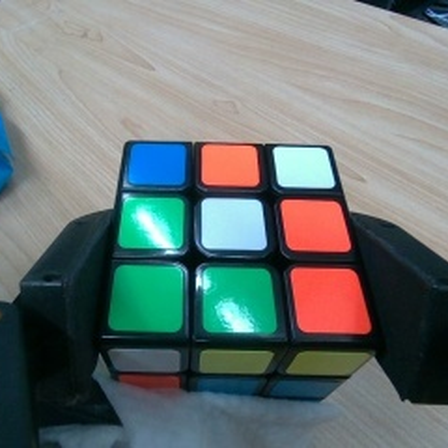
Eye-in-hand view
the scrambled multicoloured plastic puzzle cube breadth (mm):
48
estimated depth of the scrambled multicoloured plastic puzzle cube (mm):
72
